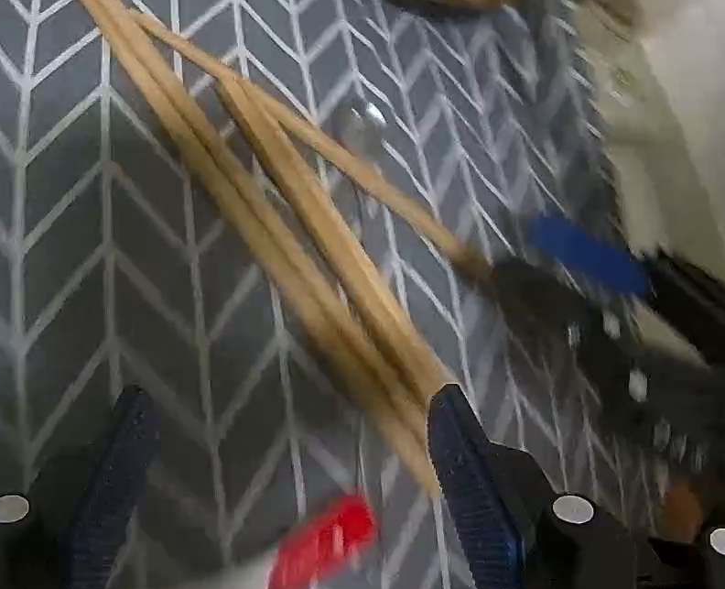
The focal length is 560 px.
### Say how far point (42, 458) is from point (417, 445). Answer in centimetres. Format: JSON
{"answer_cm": 13.0}

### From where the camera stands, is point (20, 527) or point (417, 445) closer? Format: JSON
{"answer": "point (20, 527)"}

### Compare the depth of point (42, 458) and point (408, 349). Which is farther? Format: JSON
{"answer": "point (408, 349)"}

